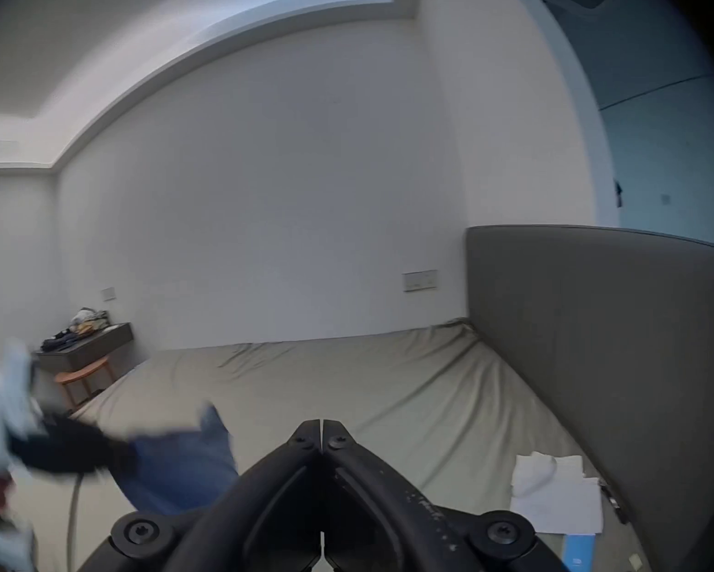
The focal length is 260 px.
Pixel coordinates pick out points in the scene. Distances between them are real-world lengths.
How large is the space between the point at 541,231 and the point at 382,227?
0.786 meters

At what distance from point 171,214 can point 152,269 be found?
39.5 centimetres

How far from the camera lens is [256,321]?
4.574 feet

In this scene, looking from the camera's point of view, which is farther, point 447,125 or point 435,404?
point 447,125

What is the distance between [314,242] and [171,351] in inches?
48.00

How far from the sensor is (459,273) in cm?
130.5

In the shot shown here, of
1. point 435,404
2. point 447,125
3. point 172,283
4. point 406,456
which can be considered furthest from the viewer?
point 172,283

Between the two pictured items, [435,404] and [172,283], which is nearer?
[435,404]

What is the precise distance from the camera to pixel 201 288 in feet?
4.482

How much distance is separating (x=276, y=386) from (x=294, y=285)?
22.61 inches

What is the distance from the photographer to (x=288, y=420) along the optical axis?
28.61 inches

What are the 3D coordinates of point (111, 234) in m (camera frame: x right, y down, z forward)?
(-1.757, -0.435, 1.303)

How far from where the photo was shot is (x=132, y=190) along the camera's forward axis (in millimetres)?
1251

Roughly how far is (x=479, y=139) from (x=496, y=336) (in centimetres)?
82.8

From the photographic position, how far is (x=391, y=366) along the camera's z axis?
100.8 cm

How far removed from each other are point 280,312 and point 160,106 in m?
1.655

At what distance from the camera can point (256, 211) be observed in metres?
1.282

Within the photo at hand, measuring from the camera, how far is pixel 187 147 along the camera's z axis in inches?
47.60

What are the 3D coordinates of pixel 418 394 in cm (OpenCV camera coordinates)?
(20.9, 35.0, 79.7)

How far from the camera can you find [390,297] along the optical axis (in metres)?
1.349

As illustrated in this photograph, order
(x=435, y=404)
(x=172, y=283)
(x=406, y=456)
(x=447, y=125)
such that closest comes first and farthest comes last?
(x=406, y=456), (x=435, y=404), (x=447, y=125), (x=172, y=283)

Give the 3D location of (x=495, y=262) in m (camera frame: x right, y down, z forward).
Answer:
(0.535, -0.099, 0.921)

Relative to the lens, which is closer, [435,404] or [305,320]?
[435,404]
